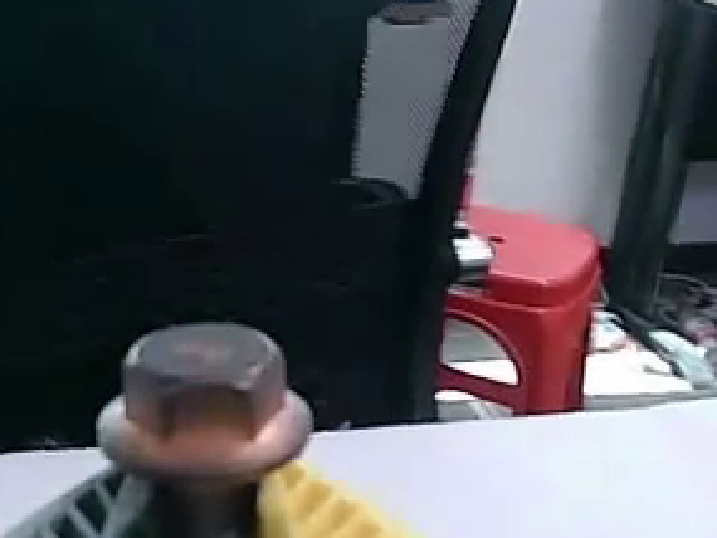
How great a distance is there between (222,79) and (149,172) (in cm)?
8.0

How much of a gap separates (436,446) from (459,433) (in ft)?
0.051

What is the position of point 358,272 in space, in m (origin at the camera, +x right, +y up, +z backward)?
(0.000, -0.003, -0.829)

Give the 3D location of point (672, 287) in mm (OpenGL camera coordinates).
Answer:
(525, -31, -1972)

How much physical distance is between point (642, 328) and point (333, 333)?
109.9 centimetres

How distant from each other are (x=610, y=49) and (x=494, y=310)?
0.735 meters

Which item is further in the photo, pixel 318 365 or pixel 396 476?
pixel 318 365

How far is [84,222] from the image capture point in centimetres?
75.8

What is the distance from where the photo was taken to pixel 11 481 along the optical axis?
428 mm

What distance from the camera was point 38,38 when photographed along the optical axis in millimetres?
691

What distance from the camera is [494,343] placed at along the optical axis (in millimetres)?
1407

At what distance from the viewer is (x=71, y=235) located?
2.493ft

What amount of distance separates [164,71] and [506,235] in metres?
0.843

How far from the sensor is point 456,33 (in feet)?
2.521

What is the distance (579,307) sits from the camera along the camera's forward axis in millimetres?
1405

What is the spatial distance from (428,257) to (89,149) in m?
0.257

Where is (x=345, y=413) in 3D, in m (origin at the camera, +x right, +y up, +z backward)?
(-0.010, -0.110, -0.864)

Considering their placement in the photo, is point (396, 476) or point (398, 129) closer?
point (396, 476)

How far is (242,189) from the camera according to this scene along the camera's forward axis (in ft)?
2.528

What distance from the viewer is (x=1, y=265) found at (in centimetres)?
75.9

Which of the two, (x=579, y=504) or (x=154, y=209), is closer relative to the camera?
(x=579, y=504)
